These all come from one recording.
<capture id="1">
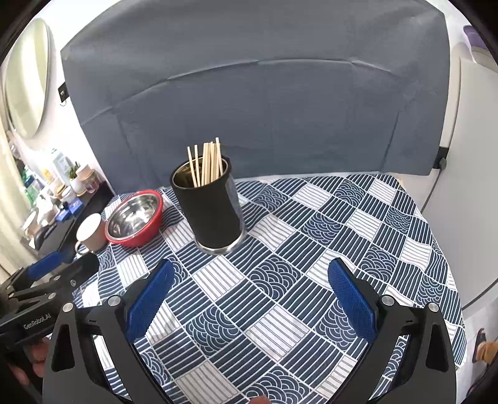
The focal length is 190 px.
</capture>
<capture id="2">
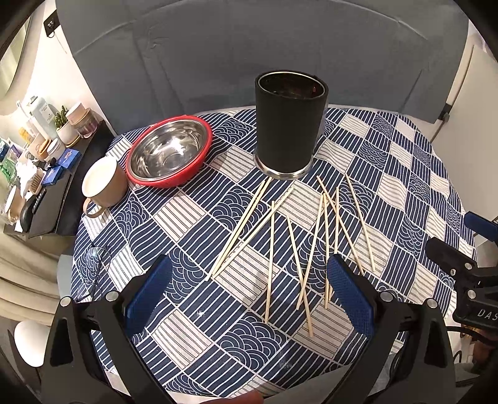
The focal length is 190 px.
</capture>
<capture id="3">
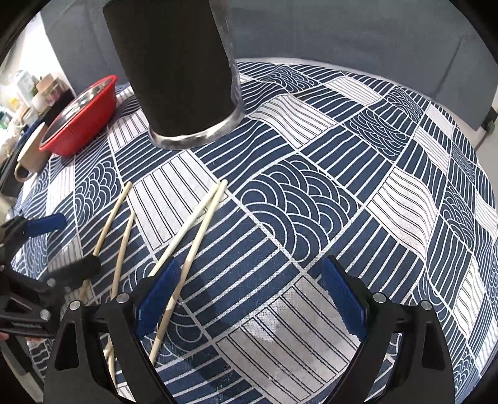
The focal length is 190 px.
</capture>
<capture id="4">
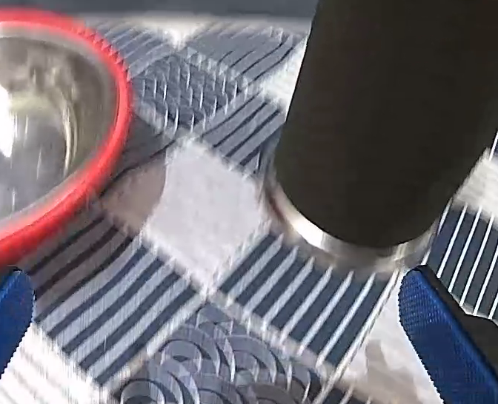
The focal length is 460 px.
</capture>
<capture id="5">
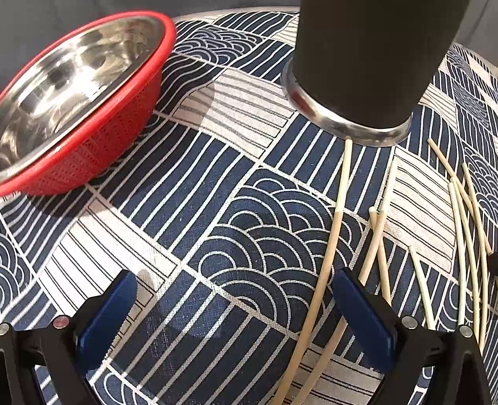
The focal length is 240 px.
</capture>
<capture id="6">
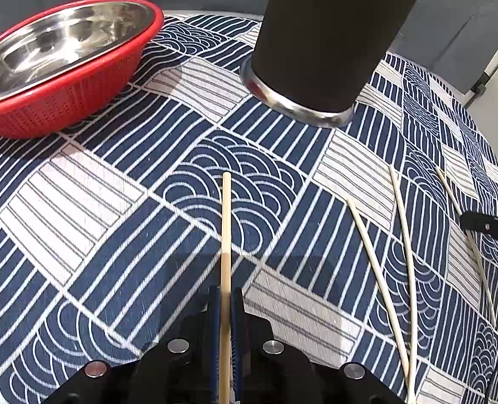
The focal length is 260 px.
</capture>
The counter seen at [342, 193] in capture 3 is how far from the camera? About 14.1 cm
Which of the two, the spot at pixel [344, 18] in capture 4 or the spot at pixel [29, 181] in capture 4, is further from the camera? The spot at pixel [29, 181] in capture 4
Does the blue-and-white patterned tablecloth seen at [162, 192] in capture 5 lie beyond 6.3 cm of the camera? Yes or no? Yes
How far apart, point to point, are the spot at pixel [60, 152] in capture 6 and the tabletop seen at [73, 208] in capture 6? About 4.9 cm
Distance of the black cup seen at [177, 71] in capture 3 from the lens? About 11.2 cm
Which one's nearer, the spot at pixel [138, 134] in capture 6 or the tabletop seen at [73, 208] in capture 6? The tabletop seen at [73, 208] in capture 6
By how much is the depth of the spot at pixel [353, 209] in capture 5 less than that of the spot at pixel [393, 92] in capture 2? 25.1 cm
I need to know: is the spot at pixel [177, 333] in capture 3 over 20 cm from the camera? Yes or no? No
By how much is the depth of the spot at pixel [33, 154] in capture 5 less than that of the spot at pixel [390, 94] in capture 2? 32.2 cm
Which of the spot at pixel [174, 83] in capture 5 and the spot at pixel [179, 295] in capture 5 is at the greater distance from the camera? The spot at pixel [174, 83] in capture 5
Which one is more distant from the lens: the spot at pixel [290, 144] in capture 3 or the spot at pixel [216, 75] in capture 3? The spot at pixel [290, 144] in capture 3
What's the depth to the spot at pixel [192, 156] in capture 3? About 17.0 cm
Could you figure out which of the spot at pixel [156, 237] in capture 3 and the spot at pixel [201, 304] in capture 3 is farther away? The spot at pixel [156, 237] in capture 3
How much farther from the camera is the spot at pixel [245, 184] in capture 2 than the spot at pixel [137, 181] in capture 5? 20.5 cm
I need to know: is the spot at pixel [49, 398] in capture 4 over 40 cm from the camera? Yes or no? No
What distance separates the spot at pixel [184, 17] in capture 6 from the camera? About 28.4 cm
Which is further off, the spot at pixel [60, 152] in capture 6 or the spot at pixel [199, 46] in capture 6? The spot at pixel [199, 46] in capture 6
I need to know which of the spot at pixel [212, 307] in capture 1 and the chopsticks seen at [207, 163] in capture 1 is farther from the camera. The chopsticks seen at [207, 163] in capture 1
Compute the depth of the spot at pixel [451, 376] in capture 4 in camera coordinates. About 8.7 cm
